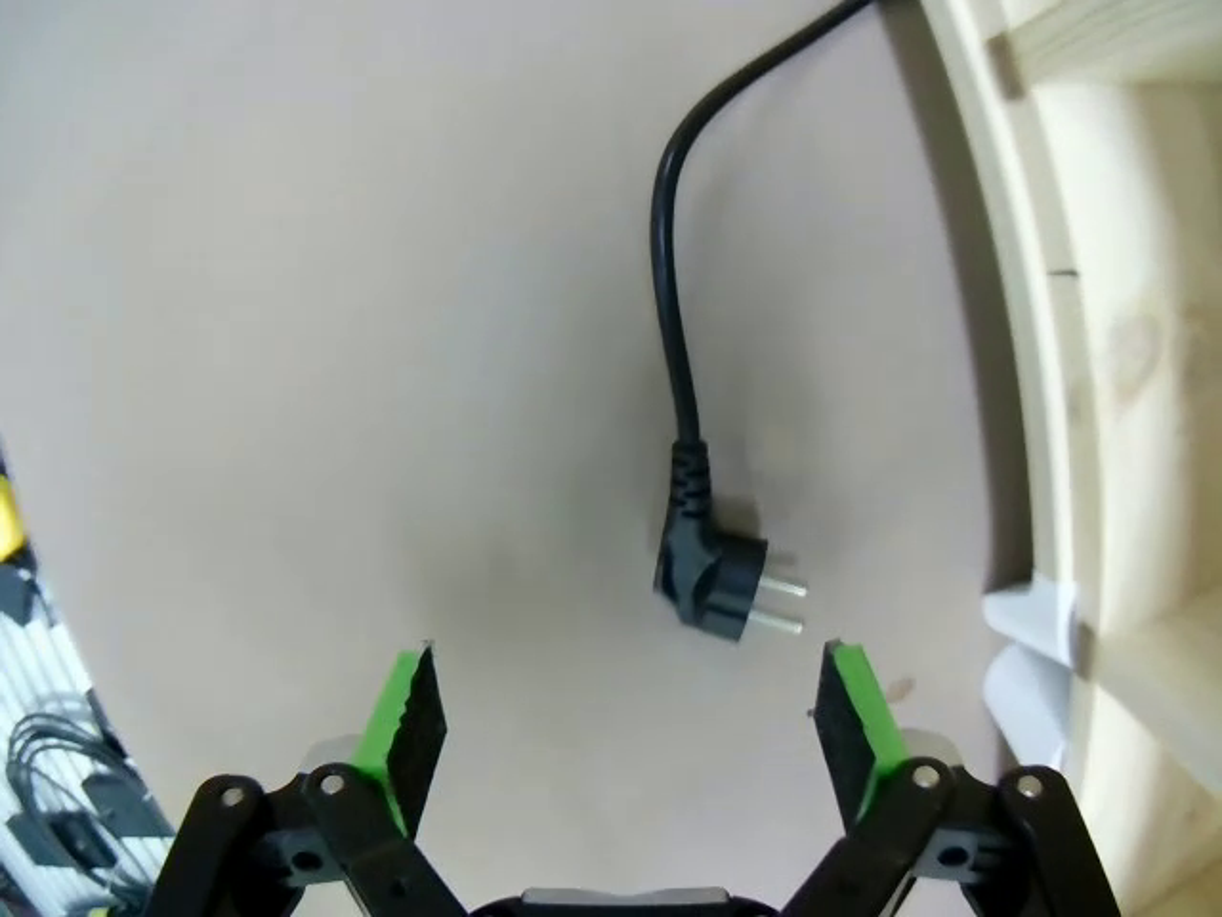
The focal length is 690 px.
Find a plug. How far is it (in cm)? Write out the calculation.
Position in the image: (711, 568)
Edge pixels: (658, 591), (740, 535)
Size in pixels = sqrt((740 - 658)^2 + (591 - 535)^2) = 99 px
Actual size ≈ 3.3 cm
Distance from the camera = focal length * actual size / size in pixels = 690 * 3.3 / 99 = 23.0 cm
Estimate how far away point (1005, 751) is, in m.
0.27
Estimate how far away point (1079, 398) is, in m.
0.17
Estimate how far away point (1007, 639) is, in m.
0.25
